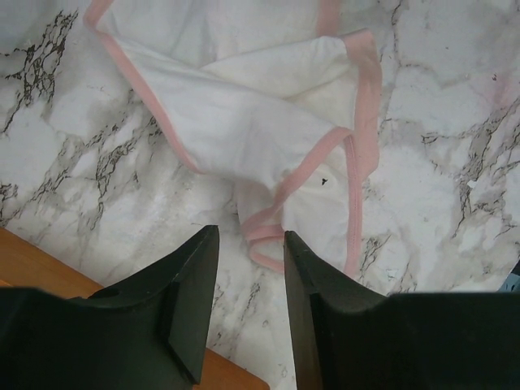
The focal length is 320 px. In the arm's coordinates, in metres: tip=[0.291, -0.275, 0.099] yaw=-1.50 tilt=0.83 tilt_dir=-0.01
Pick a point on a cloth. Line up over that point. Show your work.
Cloth: at (262, 99)
Spot straight below the gripper: (244, 223)
Gap right in the image ≈ 0.009 m
Gap up in the image ≈ 0.075 m
Image right, in the arm's axes = (cos(yaw), sin(yaw)) = (cos(-1.50), sin(-1.50)) = (0.071, -0.997)
Image up, in the arm's axes = (-sin(yaw), cos(yaw)) = (0.997, 0.071)
Move = gap right × image right + gap up × image up = 0.009 × (0.071, -0.997) + 0.075 × (0.997, 0.071) = (0.075, -0.004) m
New position = tip + move = (0.291, -0.275) + (0.075, -0.004) = (0.366, -0.279) m
Length of the move = √(0.075² + (-0.004)²) = 0.075 m
Lined up to begin with (within 0.02 m)? 0.075 ≥ 0.02, so no
